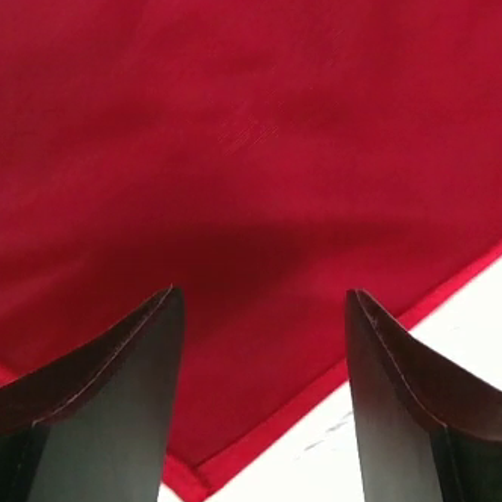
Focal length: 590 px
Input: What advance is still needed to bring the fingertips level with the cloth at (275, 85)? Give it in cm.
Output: approx. 3.9 cm
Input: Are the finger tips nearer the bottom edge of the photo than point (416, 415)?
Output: no
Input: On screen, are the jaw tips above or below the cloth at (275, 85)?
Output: below
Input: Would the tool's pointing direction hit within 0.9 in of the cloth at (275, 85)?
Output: no
